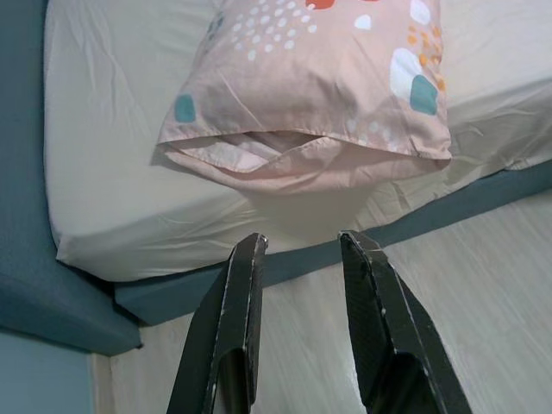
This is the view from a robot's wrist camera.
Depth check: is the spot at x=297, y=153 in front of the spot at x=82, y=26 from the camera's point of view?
yes
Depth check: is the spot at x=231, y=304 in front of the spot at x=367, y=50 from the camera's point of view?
yes
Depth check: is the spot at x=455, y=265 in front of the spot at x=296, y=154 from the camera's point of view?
no
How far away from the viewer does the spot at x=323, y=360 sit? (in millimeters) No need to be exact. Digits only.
790
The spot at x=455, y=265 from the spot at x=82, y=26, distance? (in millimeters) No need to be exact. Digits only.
1090
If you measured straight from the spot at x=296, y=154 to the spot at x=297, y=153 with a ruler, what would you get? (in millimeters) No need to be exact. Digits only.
4
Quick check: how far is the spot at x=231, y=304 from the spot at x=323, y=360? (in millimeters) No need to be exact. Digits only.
798
